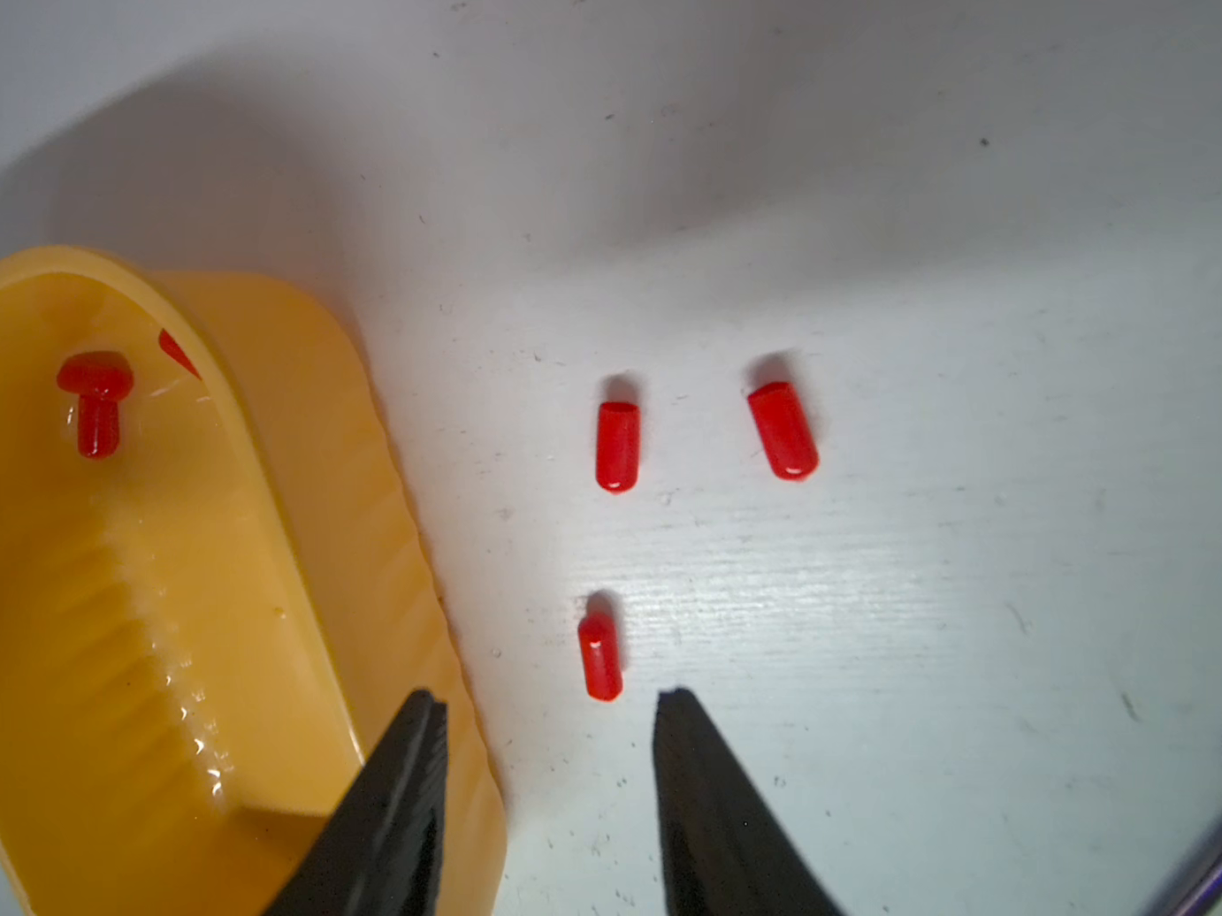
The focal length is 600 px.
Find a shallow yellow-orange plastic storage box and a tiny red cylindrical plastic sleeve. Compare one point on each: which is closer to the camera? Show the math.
Shallow yellow-orange plastic storage box: pixel (166, 615), depth ≈ 24.0 cm
Tiny red cylindrical plastic sleeve: pixel (780, 416), depth ≈ 15.2 cm
Depths: 15.2 < 24.0
Answer: tiny red cylindrical plastic sleeve
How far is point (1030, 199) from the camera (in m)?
0.13
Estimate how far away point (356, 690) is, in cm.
14.1
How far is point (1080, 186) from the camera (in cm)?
13.0
